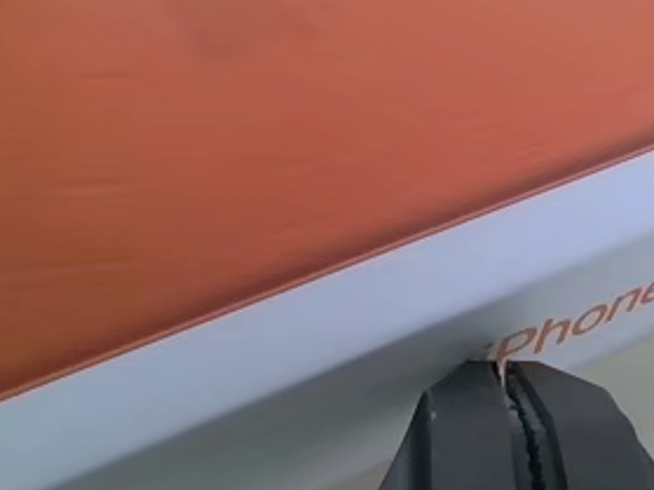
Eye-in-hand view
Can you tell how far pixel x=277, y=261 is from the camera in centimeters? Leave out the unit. 8.9
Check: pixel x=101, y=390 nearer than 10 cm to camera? Yep.
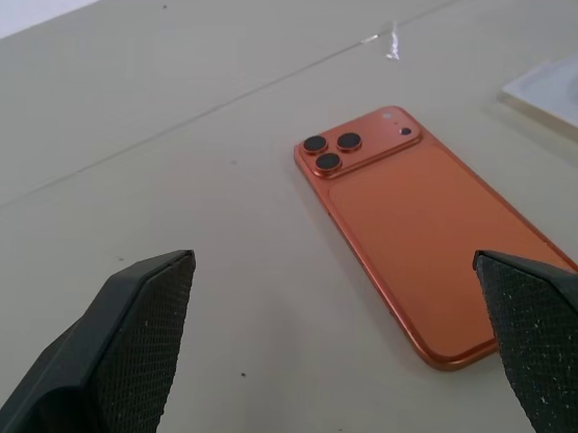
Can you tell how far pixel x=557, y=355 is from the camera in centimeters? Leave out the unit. 7.0
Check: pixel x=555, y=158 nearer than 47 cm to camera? Yep.
